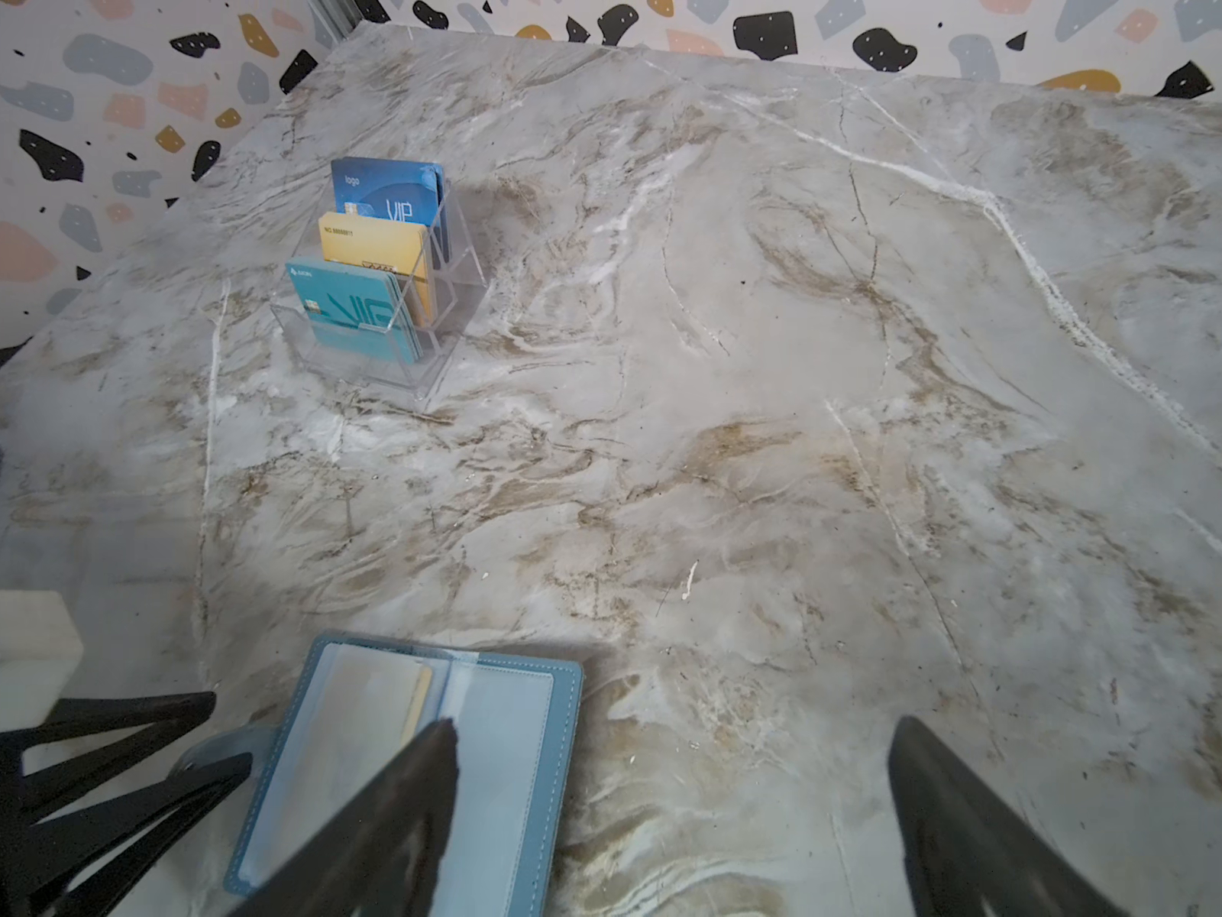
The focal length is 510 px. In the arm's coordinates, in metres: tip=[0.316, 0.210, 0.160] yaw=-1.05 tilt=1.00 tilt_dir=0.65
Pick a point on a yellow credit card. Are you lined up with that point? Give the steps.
Yellow credit card: at (361, 240)
Spot straight below the gripper: (738, 762)
Error right in the picture ≈ -0.221 m
Error up in the picture ≈ 0.266 m
Picture right, in the arm's axes = (cos(yaw), sin(yaw)) = (cos(-1.05), sin(-1.05)) = (0.498, -0.867)
Picture up, in the arm's axes = (-sin(yaw), cos(yaw)) = (0.867, 0.498)
Move = error right * picture right + error up * picture up = -0.221 * (0.498, -0.867) + 0.266 * (0.867, 0.498) = (0.121, 0.324) m
Target = tip + move = (0.316, 0.210) + (0.121, 0.324) = (0.437, 0.534) m
Distance to move = sqrt(0.121^2 + 0.324^2) = 0.346 m
Lined up (within 0.02 m)? 0.346 >= 0.02, so no
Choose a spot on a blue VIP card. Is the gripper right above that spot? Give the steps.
Blue VIP card: at (351, 297)
Spot straight below the gripper: (738, 762)
Error right in the picture ≈ -0.225 m
Error up in the picture ≈ 0.233 m
Picture right, in the arm's axes = (cos(yaw), sin(yaw)) = (cos(-1.05), sin(-1.05)) = (0.498, -0.867)
Picture up, in the arm's axes = (-sin(yaw), cos(yaw)) = (0.867, 0.498)
Move = error right * picture right + error up * picture up = -0.225 * (0.498, -0.867) + 0.233 * (0.867, 0.498) = (0.090, 0.311) m
Target = tip + move = (0.316, 0.210) + (0.090, 0.311) = (0.406, 0.521) m
Distance to move = sqrt(0.090^2 + 0.311^2) = 0.324 m
Lined up (within 0.02 m)? 0.324 >= 0.02, so no
